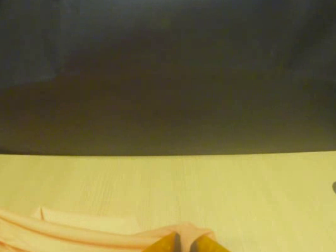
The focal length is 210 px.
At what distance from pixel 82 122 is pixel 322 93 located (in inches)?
17.16

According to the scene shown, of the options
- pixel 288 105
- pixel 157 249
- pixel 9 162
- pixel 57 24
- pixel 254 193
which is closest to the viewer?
pixel 157 249

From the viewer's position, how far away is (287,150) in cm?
37.8

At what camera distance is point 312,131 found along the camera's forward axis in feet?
1.139

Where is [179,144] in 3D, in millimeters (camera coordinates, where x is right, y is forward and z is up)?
(21, 361, -37)

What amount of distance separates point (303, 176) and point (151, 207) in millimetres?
290

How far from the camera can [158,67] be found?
273 millimetres

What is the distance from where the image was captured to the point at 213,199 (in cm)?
27.5

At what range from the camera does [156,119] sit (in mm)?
326

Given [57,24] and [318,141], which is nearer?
[57,24]

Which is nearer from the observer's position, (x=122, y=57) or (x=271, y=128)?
(x=122, y=57)

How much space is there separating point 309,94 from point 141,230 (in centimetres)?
37.0

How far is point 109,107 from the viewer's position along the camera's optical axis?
309mm

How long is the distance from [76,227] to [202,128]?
0.865 ft

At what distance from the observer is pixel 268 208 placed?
0.250 m

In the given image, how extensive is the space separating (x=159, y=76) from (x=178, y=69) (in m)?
0.030

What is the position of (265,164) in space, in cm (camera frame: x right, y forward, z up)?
(18.9, 35.0, -8.2)

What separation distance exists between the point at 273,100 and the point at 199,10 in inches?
7.93

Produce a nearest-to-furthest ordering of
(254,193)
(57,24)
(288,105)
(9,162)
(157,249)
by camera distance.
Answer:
(157,249)
(57,24)
(254,193)
(288,105)
(9,162)

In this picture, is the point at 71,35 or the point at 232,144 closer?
the point at 71,35

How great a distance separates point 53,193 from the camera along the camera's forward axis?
0.901 ft

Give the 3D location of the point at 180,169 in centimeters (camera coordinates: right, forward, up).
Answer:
(2.1, 34.4, -8.5)

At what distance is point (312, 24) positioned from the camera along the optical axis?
0.704 ft
